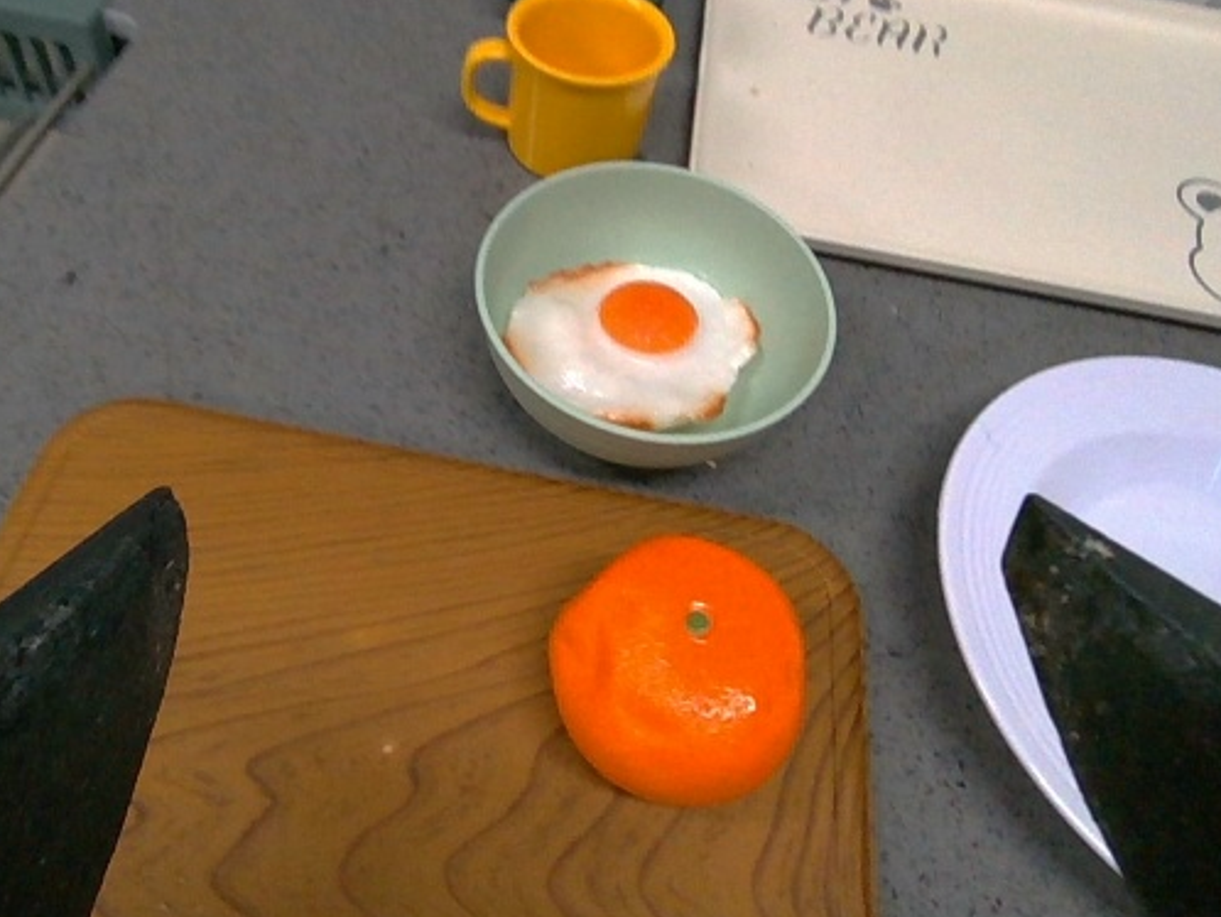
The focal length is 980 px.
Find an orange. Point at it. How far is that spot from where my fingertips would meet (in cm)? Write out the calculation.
Where the fingertips would meet: pixel (594, 527), depth ≈ 10.2 cm
Orange: pixel (677, 665), depth ≈ 26.6 cm
Forward = object depth - fingertip depth = 26.6 - 10.2 = 16.4 cm
Right of the fingertips ≈ 3.9 cm
Down from the fingertips ≈ 6.7 cm
Total distance = sqrt(forward^2 + right^2 + down^2) = sqrt(16.4^2 + 3.9^2 + 6.7^2) = 18.1 cm
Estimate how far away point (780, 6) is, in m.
0.593
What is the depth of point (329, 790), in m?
0.293
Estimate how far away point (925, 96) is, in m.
0.545
